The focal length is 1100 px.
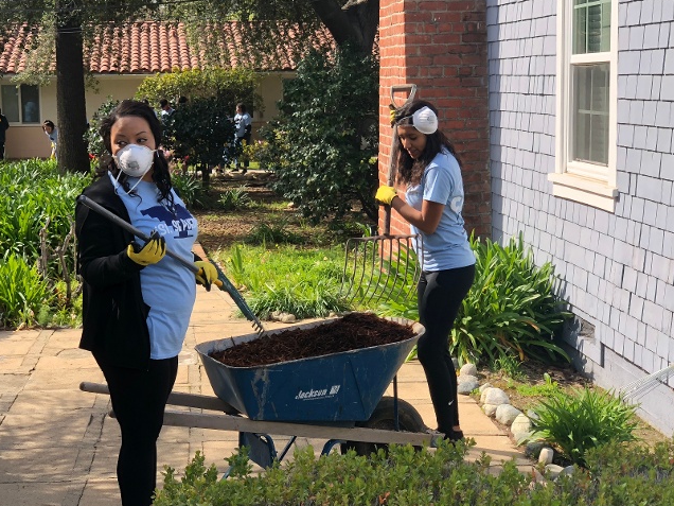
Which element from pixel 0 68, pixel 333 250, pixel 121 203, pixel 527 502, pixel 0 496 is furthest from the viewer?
pixel 0 68

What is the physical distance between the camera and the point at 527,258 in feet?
29.0

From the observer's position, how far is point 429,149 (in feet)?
18.7

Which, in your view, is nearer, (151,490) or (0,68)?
(151,490)

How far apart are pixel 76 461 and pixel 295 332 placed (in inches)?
67.4

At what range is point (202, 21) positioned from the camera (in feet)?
62.4

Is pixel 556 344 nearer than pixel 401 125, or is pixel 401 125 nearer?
pixel 401 125

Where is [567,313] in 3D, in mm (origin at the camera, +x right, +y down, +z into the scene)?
(1689, 443, 8134)

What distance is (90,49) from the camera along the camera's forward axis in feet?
62.6

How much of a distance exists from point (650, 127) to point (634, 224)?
0.64 metres

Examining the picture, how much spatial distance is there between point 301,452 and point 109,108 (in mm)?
15347

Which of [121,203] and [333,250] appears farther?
[333,250]

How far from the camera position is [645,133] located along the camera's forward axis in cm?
679

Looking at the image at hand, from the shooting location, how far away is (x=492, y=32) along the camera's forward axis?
9.84 metres

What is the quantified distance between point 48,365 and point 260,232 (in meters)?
6.65

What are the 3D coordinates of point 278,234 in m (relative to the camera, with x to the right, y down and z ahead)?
(-0.78, -0.24, 14.66)

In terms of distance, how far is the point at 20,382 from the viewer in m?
7.79

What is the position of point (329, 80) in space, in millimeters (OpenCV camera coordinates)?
(-103, -2229, 14213)

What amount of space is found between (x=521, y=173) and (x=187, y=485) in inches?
241

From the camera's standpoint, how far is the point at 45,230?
1053 cm

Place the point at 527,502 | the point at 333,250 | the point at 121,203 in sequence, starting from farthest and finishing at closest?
1. the point at 333,250
2. the point at 121,203
3. the point at 527,502

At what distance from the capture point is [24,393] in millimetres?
7515

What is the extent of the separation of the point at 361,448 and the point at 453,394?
76 centimetres
